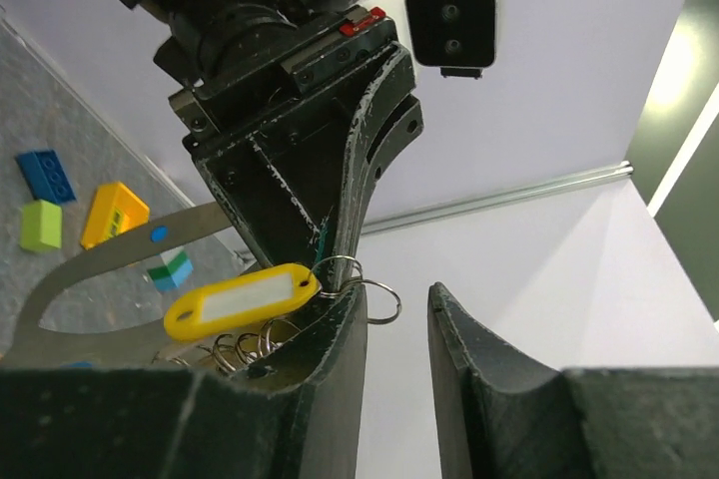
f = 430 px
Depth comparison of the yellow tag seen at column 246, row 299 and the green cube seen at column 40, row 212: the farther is the green cube.
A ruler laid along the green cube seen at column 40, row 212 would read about 0.06 metres.
